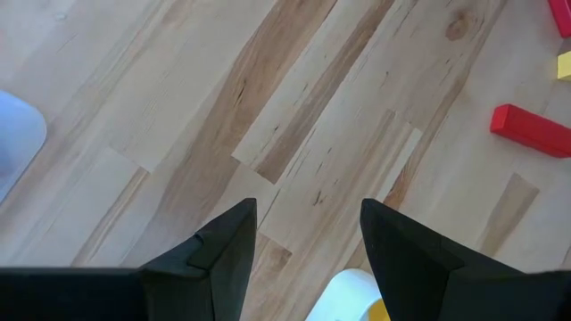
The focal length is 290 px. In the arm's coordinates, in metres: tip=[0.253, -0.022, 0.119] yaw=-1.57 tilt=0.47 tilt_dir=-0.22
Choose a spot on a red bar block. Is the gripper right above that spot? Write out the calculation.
Red bar block: pixel (522, 126)
Where the gripper would land: (281, 203)
Error right in the image ≈ 0.218 m
Error up in the image ≈ 0.069 m
Image right, in the arm's axes = (cos(yaw), sin(yaw)) = (cos(-1.57), sin(-1.57)) = (0.001, -1.000)
Image up, in the arm's axes = (-sin(yaw), cos(yaw)) = (1.000, 0.001)
Move = error right × image right + error up × image up = 0.218 × (0.001, -1.000) + 0.069 × (1.000, 0.001) = (0.069, -0.218) m
Target = tip + move = (0.253, -0.022) + (0.069, -0.218) = (0.322, -0.240) m
Length of the move = √(0.069² + (-0.218)²) = 0.229 m
Lined up (within 0.02 m)? 0.229 ≥ 0.02, so no
